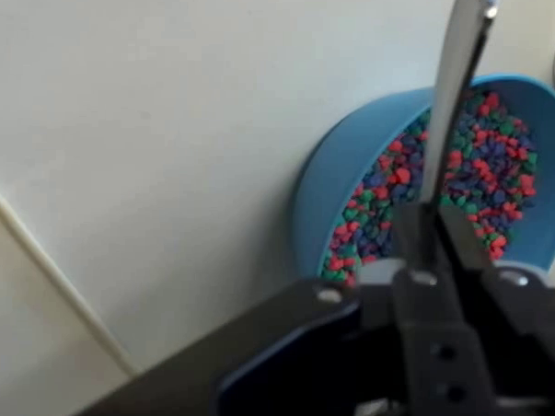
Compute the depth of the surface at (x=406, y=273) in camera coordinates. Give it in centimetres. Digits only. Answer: 12.7
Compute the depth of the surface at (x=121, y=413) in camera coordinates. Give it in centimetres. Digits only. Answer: 9.3
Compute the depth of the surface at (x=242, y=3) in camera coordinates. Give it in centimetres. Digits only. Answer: 28.2
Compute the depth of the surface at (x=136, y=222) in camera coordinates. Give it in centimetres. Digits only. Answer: 30.2
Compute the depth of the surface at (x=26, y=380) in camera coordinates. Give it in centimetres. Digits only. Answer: 30.7
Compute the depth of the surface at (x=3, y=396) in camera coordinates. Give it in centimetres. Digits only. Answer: 30.4
